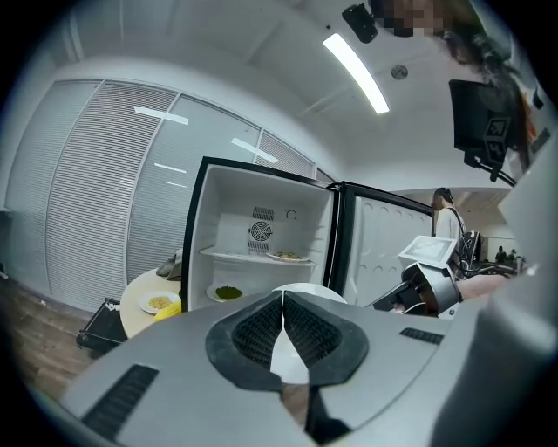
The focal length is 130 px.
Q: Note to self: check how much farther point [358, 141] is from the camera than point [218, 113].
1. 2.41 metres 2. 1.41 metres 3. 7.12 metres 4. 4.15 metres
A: 2
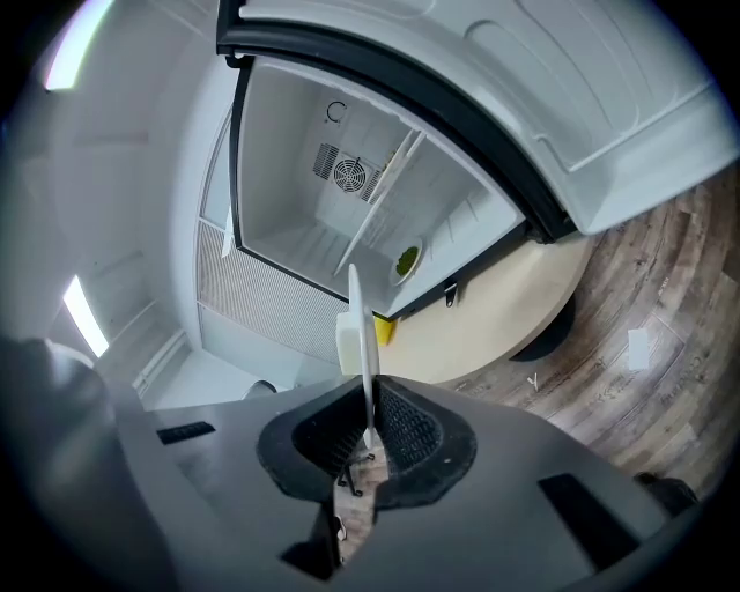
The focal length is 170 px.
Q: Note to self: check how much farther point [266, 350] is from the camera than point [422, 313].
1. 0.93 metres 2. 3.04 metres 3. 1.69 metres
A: 3
